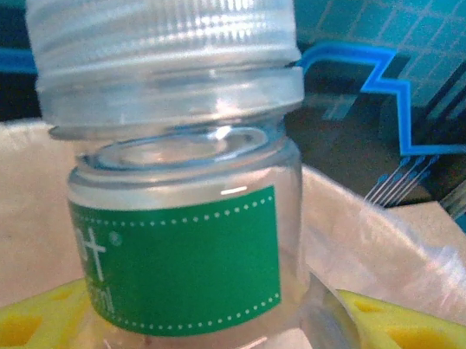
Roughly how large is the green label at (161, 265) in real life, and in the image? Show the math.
Actual size ≈ 4.2 cm
Edge pixels: (85, 272), (277, 257)
Apparent size = √((277 - 85)² + (272 - 257)²) = 193 px
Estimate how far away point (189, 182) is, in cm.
6.3
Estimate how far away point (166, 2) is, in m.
0.061
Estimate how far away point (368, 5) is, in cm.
29.4
